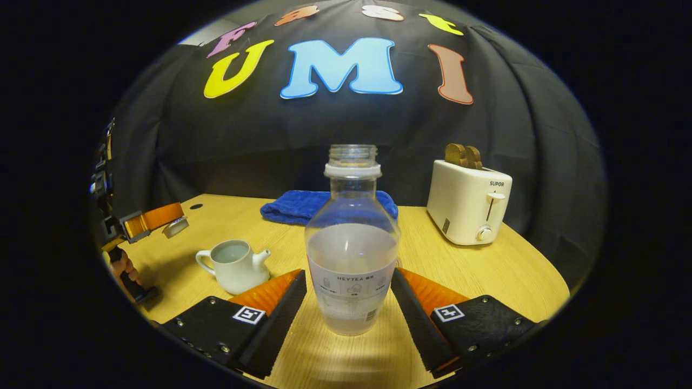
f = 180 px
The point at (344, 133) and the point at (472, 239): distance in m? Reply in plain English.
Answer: The straight-line distance between the point at (344, 133) and the point at (472, 239) is 0.442 m.
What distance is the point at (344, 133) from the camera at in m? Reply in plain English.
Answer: The photo places the point at (344, 133) at a depth of 0.463 m.
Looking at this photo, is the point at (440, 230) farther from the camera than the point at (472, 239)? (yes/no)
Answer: Yes
